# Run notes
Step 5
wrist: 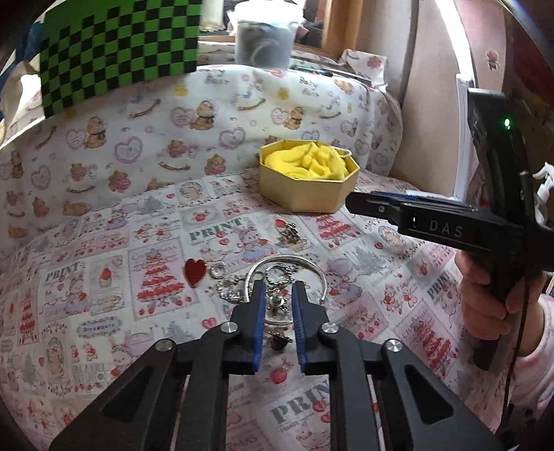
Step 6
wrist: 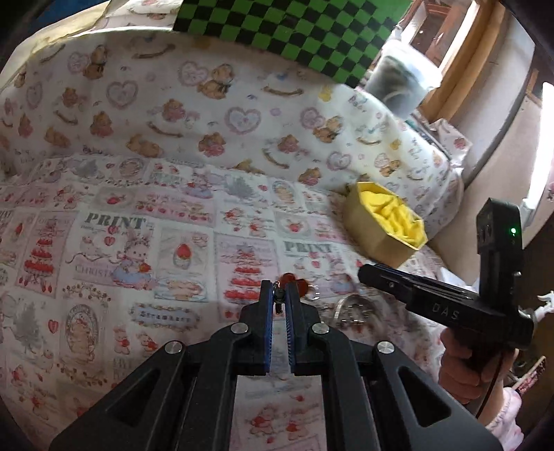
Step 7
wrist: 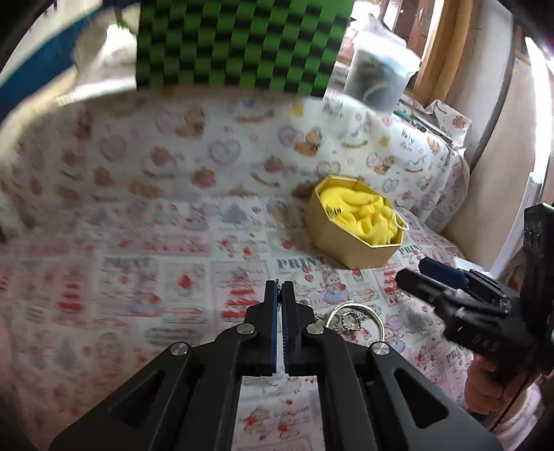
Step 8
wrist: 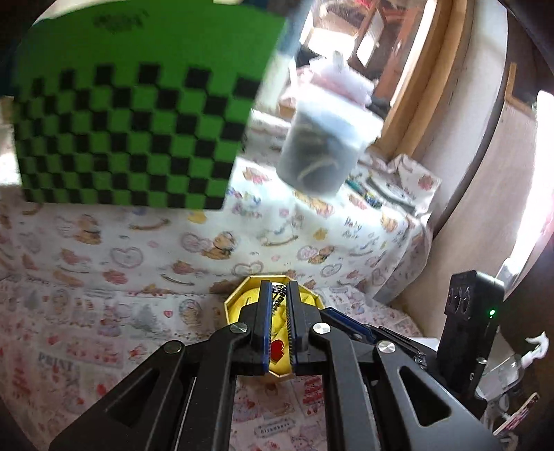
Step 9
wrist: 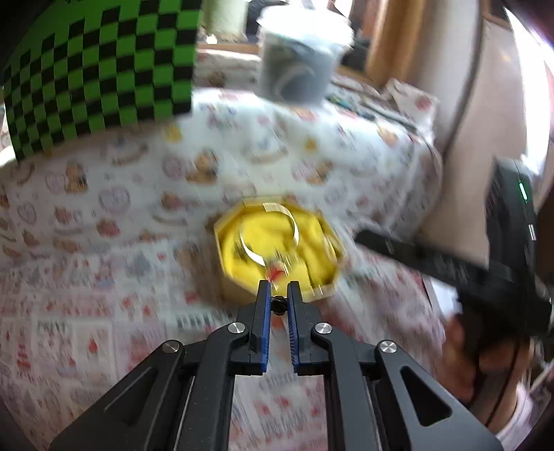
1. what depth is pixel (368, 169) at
Depth: 25.0 cm.
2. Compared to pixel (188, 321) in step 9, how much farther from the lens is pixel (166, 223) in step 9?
Around 4.8 cm, I think.
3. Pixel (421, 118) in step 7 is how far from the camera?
It's 30.7 cm away.
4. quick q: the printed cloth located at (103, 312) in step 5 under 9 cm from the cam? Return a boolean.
False
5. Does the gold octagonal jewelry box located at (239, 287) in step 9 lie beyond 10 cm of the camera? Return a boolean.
True
